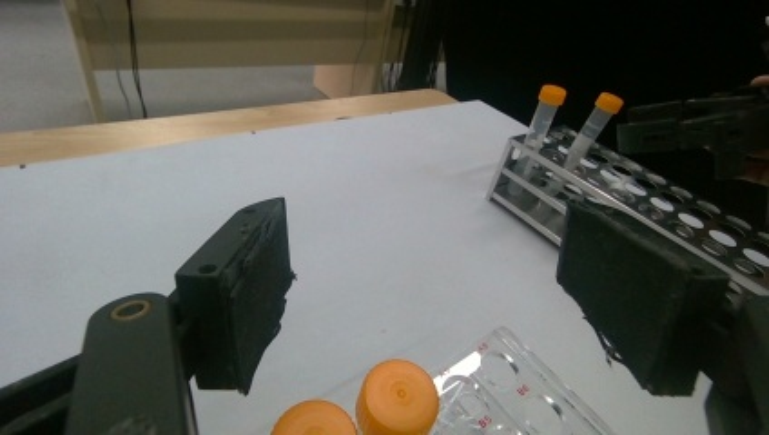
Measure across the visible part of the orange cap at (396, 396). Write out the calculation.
Real span ≈ 2.0 cm
Opposite edges: (360, 396), (436, 396)
Span in the image = 436 - 360 = 76 px
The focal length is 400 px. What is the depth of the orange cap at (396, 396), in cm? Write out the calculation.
Distance from the camera = focal length × real span / span in the image = 400 × 2.0 / 76 = 10.5 cm
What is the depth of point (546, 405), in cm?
16.4
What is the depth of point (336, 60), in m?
1.748
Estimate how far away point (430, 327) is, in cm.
27.4
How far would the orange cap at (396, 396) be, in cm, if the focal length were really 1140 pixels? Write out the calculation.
Distance from the camera = focal length × real span / span in the image = 1140 × 2.0 / 76 = 30.0 cm
